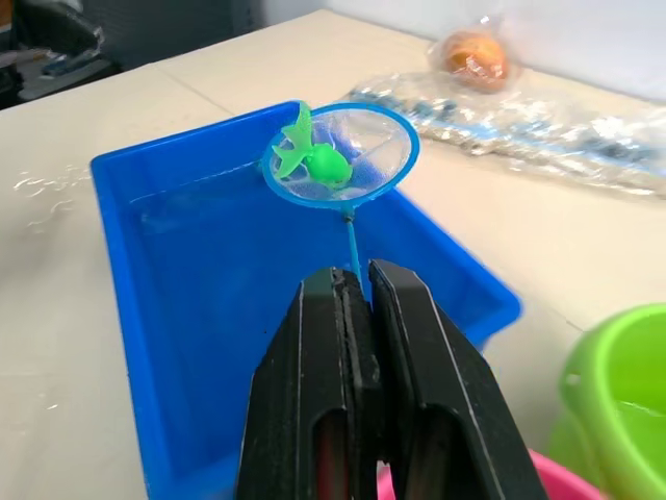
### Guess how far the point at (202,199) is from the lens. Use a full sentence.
Relative to the camera, the point at (202,199) sits at a depth of 384 mm.

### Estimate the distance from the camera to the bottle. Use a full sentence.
I can't spot any bottle.

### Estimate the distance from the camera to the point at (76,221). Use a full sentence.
From the lens, the point at (76,221) is about 392 mm away.

